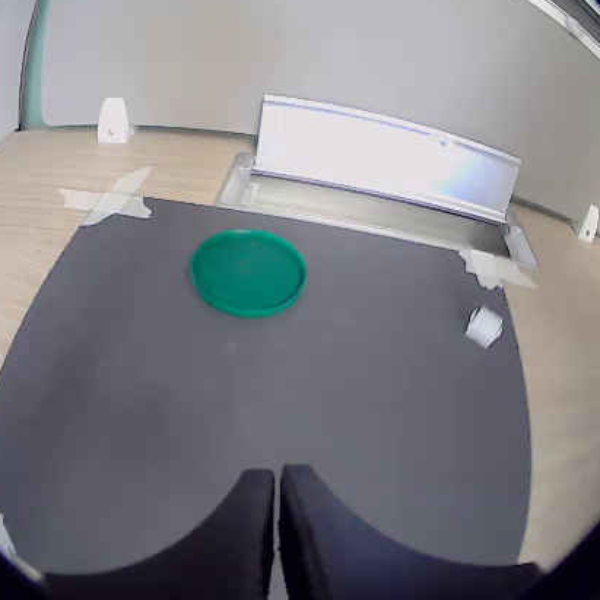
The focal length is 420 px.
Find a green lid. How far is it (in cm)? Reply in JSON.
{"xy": [248, 272], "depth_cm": 31.3}
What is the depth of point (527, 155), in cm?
40.9
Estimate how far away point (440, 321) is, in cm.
30.2
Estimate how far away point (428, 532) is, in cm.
17.0
